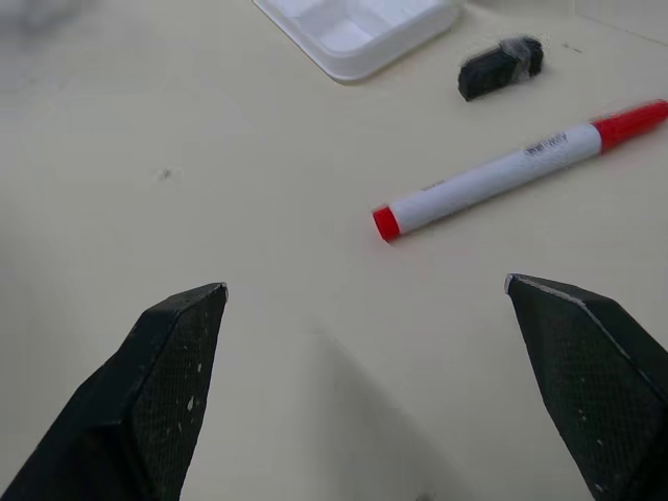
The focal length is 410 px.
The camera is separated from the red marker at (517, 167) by 165 millimetres.
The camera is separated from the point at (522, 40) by 197 millimetres.
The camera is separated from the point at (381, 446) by 129 millimetres.
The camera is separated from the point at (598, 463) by 68 millimetres.
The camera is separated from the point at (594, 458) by 70 millimetres.
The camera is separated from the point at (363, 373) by 143 millimetres.
